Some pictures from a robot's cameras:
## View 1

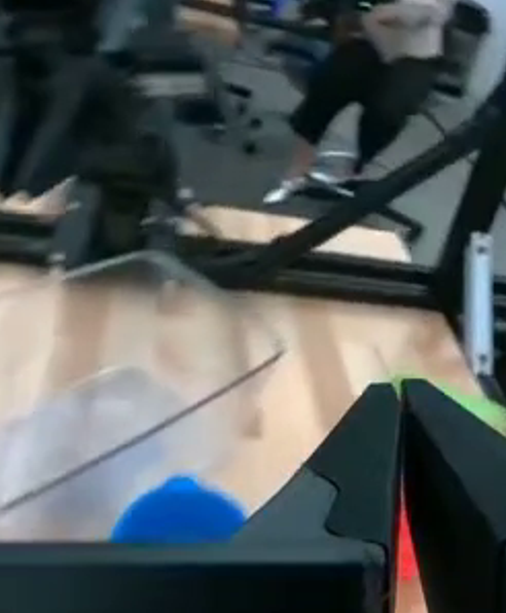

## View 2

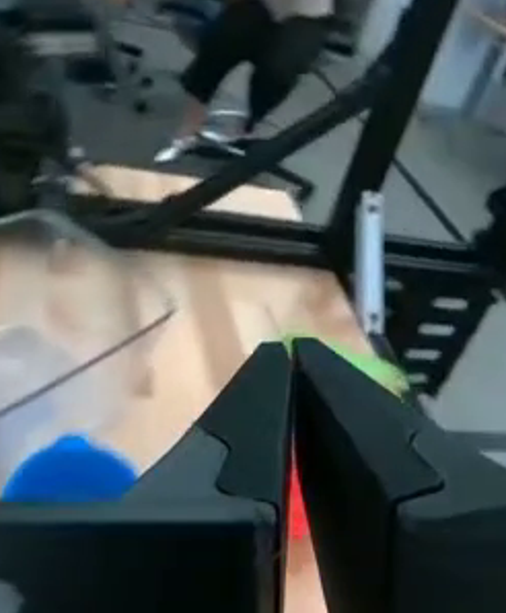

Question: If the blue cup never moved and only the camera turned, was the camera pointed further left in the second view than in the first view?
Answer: no

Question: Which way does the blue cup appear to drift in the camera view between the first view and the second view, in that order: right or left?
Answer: left

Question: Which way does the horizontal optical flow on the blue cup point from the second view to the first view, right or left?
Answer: right

